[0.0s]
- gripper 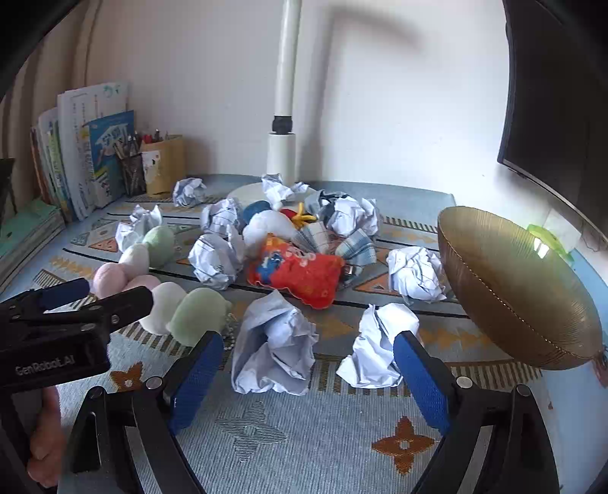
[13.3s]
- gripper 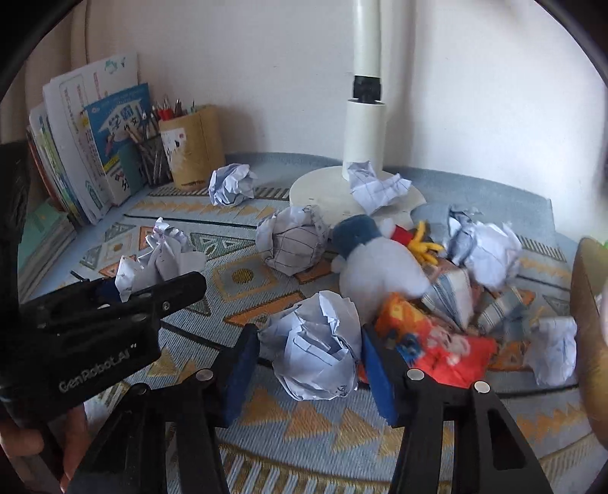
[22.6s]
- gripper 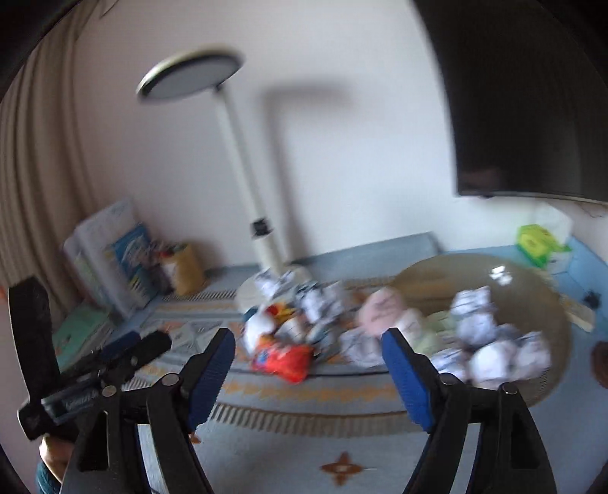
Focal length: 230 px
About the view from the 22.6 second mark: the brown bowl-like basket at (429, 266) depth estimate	32.3 cm
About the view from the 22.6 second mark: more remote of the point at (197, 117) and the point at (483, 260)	the point at (197, 117)
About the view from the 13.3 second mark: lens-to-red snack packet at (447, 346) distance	10.4 cm
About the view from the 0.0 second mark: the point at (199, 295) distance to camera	16.0 cm
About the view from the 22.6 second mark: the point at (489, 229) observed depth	41.0 cm
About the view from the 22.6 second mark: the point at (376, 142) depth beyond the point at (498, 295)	13.2 cm
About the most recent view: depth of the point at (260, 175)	45.6 cm
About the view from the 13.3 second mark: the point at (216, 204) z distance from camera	26.1 cm
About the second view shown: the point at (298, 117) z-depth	28.8 cm
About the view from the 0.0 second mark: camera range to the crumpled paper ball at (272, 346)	12.5 cm
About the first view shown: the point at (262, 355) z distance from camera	12.3 cm
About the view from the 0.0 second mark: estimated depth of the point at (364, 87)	30.9 cm
